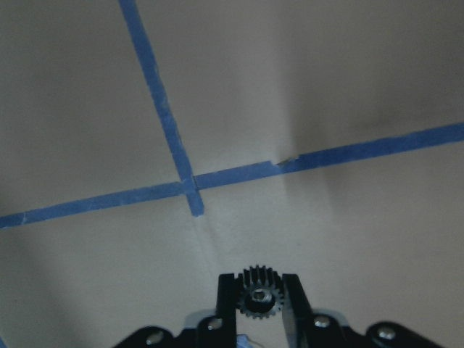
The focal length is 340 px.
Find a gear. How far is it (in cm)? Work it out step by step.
Position in the image: (259, 284)
Edge pixels: (238, 292), (283, 292)
Span in pixels = 283 - 238 = 45 px
Real span: about 1.8 cm
Distance = focal length * real span / span in pixels = 340 * 1.8 / 45 = 13.6 cm
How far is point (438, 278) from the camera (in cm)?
19.2
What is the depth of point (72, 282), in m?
0.255
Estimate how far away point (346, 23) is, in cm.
15.8
